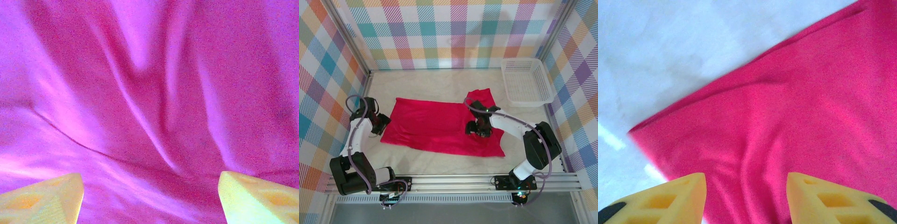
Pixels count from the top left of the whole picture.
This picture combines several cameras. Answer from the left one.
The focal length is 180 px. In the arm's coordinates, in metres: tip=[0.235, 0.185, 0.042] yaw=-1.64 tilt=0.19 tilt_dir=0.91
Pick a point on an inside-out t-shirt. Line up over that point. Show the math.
Inside-out t-shirt: at (154, 84)
Going straight down, the gripper lands at: (159, 142)
Gap right in the image ~ -0.003 m
Gap up in the image ~ 0.042 m
Image right, in the arm's axes = (cos(yaw), sin(yaw)) = (cos(-1.64), sin(-1.64)) = (-0.069, -0.998)
Image up, in the arm's axes = (-sin(yaw), cos(yaw)) = (0.998, -0.069)
Move = gap right * image right + gap up * image up = -0.003 * (-0.069, -0.998) + 0.042 * (0.998, -0.069) = (0.042, 0.000) m
Goal = tip + move = (0.235, 0.185) + (0.042, 0.000) = (0.277, 0.185) m
Length of the move = sqrt(0.042**2 + 0.000**2) = 0.042 m
Lined up to begin with (within 0.02 m)? 0.042 >= 0.02, so no
